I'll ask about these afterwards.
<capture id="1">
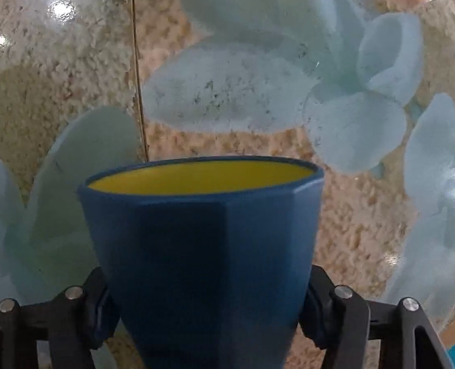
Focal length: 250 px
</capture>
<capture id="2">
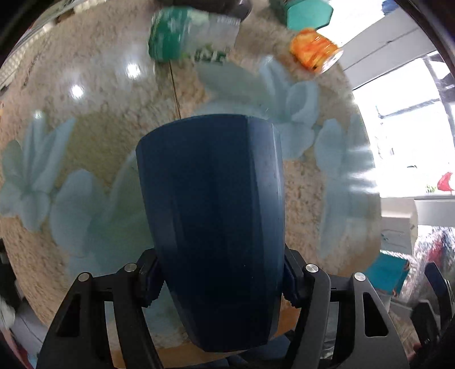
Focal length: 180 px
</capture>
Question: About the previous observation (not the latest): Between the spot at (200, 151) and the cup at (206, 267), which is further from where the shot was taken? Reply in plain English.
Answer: My answer is the spot at (200, 151).

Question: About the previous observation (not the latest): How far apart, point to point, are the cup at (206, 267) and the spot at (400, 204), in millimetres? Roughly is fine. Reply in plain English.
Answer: About 133 millimeters apart.

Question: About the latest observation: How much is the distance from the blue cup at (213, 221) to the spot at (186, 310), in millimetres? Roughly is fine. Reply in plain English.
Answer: I'd say 53 millimeters.

